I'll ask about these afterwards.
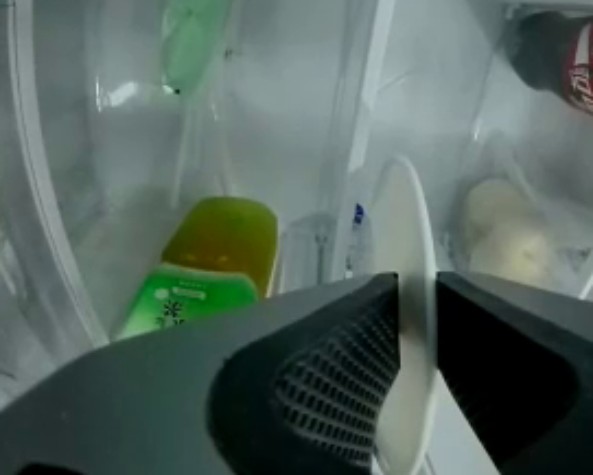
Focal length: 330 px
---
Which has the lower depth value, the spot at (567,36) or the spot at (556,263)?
The spot at (567,36)

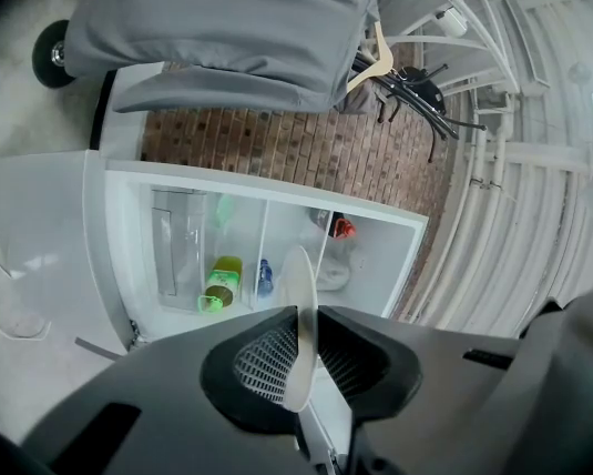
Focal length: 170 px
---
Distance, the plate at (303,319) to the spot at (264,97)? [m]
0.45 m

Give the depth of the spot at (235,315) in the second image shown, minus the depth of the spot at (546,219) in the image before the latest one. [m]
0.20 m

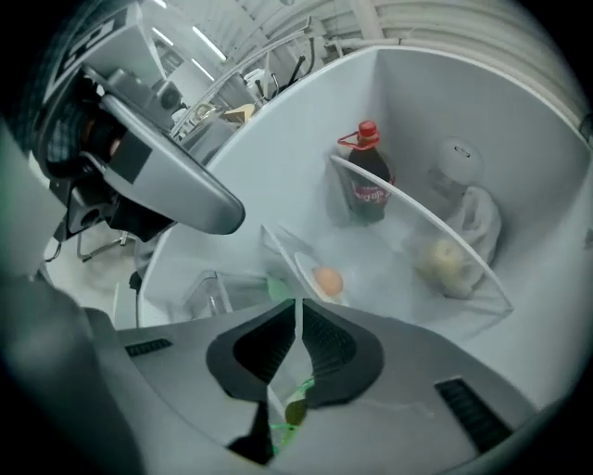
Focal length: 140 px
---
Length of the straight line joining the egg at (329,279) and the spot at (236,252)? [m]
0.22 m

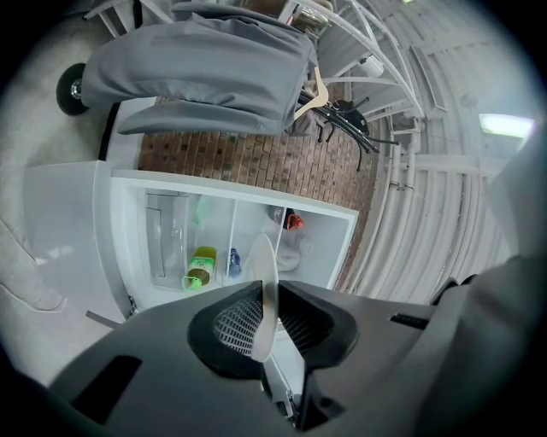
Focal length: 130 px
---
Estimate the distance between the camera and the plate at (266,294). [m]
0.10 m

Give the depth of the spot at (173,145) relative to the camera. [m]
0.63 m

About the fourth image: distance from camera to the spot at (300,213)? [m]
0.77 m

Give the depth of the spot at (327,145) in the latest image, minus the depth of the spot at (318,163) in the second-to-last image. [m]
0.68 m

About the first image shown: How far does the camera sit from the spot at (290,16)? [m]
0.34 m

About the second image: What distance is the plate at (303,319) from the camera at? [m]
0.11 m

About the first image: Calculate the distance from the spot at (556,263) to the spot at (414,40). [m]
0.34 m

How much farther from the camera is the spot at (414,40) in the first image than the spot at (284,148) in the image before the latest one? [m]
0.13 m

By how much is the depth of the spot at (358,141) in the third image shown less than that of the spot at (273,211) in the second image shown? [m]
0.54 m

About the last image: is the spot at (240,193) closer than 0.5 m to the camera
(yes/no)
Yes

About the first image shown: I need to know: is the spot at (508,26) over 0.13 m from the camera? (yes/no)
Yes

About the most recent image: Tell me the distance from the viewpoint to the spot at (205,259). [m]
0.54 m

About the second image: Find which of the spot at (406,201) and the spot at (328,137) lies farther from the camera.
The spot at (406,201)

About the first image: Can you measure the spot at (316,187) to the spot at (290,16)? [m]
0.24 m

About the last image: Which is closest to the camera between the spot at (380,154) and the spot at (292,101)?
The spot at (292,101)

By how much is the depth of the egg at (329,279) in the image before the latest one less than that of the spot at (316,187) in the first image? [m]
0.24 m

